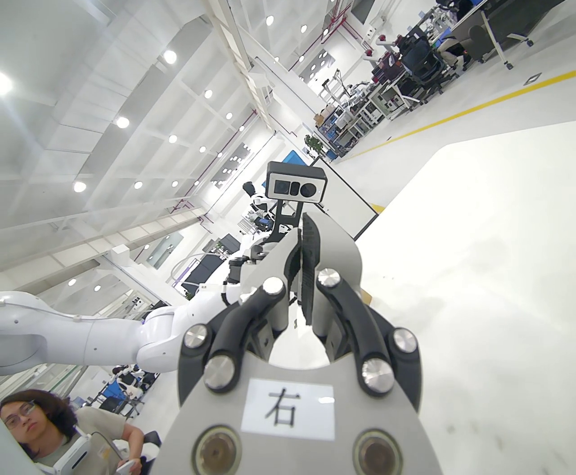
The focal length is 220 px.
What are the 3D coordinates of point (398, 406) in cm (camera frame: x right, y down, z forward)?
(3.1, 5.2, 5.5)

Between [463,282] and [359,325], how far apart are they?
0.281m

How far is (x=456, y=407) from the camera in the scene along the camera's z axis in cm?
17.8

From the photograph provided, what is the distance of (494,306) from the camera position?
0.693 feet

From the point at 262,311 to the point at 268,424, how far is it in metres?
0.035

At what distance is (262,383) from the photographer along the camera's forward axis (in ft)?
0.200

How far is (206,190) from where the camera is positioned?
6927mm

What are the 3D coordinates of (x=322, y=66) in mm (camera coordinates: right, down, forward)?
(1076, -4521, 6221)

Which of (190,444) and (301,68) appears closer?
(190,444)

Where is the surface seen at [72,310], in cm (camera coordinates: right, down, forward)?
(-517.3, 220.7, 473.8)

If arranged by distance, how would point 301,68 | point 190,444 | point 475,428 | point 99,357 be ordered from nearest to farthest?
1. point 190,444
2. point 475,428
3. point 99,357
4. point 301,68

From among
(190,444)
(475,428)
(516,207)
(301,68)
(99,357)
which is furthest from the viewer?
(301,68)

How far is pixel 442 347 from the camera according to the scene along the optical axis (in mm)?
231

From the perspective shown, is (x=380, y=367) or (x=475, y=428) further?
(x=475, y=428)

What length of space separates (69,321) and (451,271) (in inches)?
27.58

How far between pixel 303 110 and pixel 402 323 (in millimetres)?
6648

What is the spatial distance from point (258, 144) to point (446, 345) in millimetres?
7152

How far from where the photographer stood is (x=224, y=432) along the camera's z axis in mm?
51

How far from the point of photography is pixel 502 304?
20.7 centimetres

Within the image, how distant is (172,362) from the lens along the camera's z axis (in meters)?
0.407

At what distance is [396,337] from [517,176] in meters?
0.387

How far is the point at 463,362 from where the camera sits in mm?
201

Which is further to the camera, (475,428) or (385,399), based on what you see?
(475,428)
